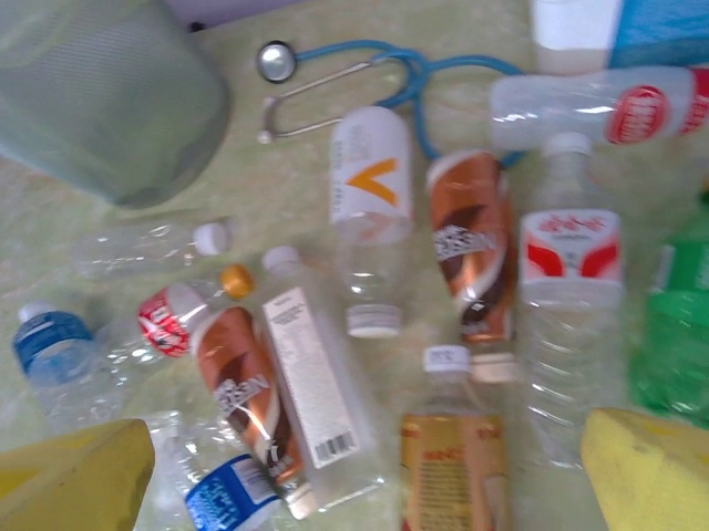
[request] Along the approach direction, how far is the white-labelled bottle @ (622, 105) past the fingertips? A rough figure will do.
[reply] 0.25 metres
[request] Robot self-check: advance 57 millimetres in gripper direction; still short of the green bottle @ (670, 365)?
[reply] yep
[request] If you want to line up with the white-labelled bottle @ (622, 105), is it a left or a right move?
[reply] right
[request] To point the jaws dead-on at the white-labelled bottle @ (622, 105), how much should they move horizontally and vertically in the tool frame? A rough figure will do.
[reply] right: 0.18 metres, up: 0.05 metres
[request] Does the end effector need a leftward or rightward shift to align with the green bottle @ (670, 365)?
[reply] right
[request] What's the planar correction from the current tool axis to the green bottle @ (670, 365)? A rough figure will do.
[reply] right: 0.17 metres, down: 0.08 metres
